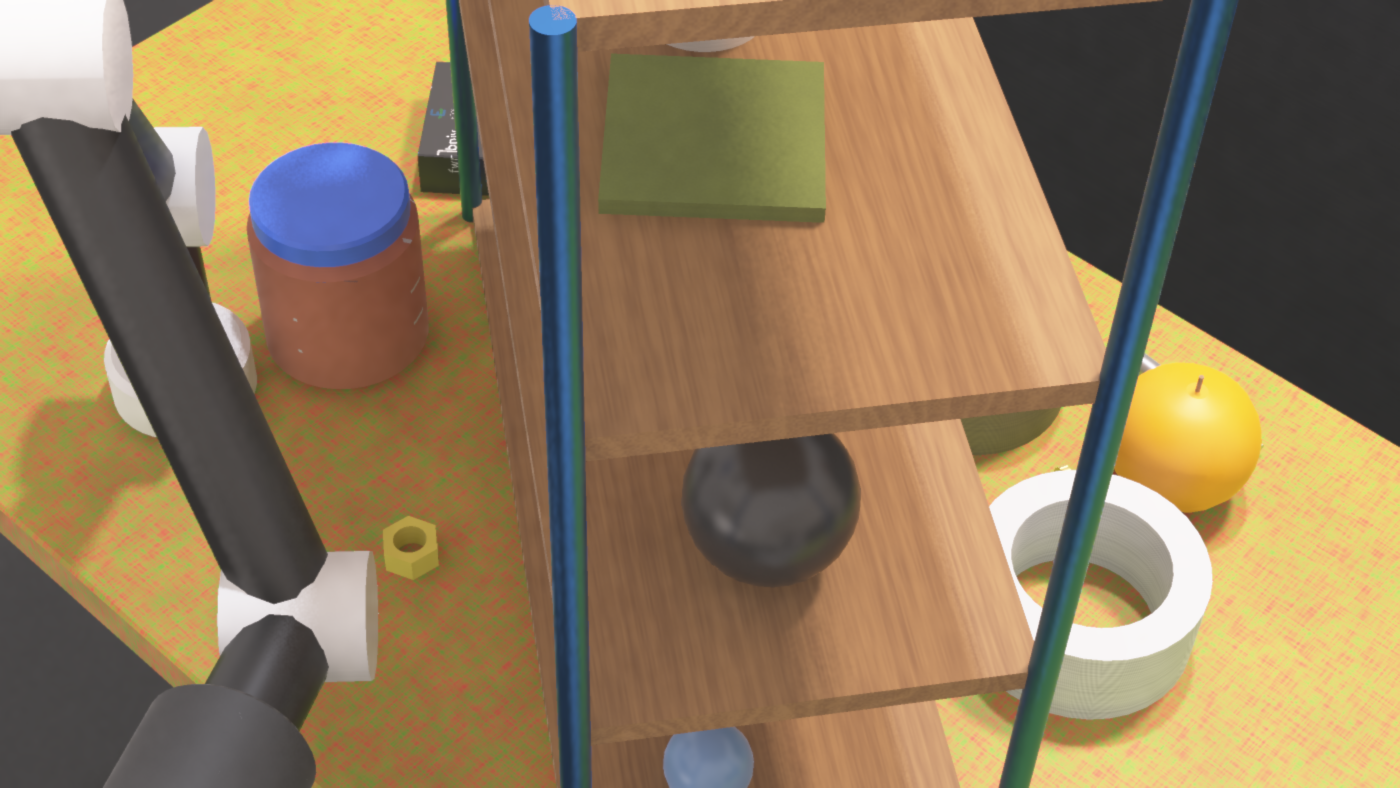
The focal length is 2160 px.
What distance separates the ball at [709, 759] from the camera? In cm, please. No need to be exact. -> 93 cm
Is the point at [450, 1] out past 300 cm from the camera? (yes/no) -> No
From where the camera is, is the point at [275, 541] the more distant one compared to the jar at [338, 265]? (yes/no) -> No
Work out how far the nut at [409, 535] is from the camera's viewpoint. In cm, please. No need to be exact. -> 106 cm
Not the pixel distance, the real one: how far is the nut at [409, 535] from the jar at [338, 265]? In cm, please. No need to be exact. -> 14 cm
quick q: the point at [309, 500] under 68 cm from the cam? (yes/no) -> No
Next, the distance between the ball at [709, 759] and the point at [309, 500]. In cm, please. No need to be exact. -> 27 cm
